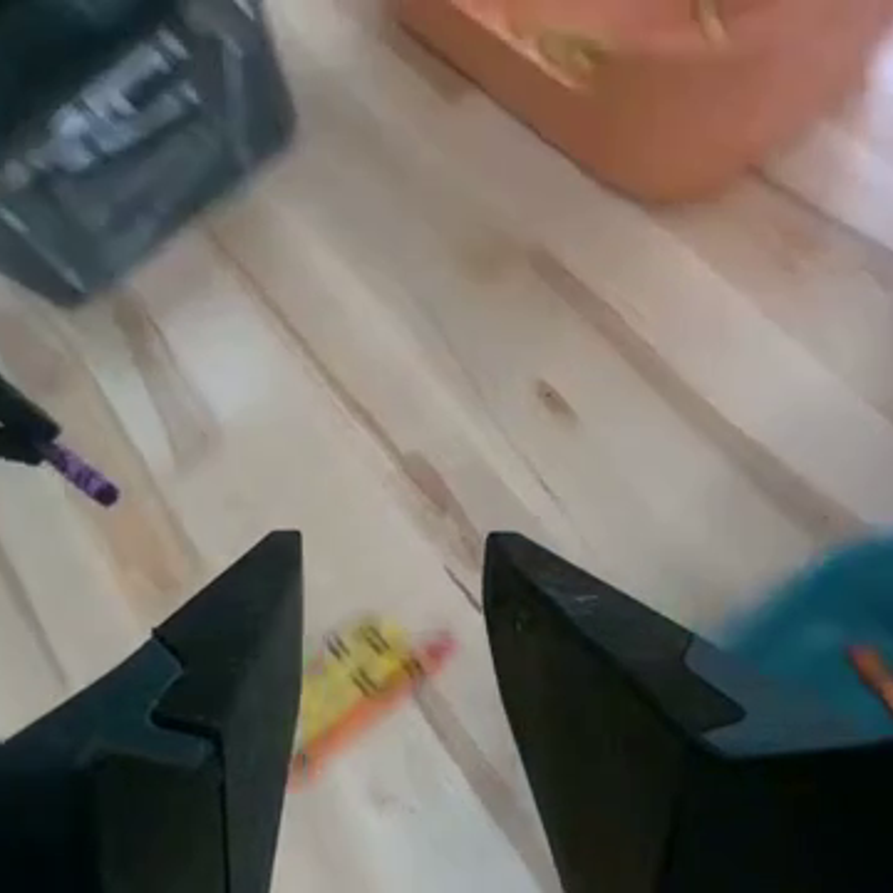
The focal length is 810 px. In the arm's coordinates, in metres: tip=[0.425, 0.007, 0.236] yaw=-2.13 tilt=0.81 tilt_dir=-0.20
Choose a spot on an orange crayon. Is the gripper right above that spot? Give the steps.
Orange crayon: at (889, 685)
Going straight down, the gripper lands at: (569, 701)
Error right in the picture ≈ 0.110 m
Error up in the picture ≈ 0.002 m
Picture right, in the arm's axes = (cos(yaw), sin(yaw)) = (cos(-2.13), sin(-2.13)) = (-0.531, -0.848)
Picture up, in the arm's axes = (-sin(yaw), cos(yaw)) = (0.848, -0.531)
Move = error right · picture right + error up · picture up = 0.110 · (-0.531, -0.848) + 0.002 · (0.848, -0.531) = (-0.057, -0.094) m
New position = tip + move = (0.425, 0.007) + (-0.057, -0.094) = (0.368, -0.087) m
Distance to move = √((-0.057)² + (-0.094)²) = 0.110 m
Lined up (within 0.02 m)? 0.110 ≥ 0.02, so no
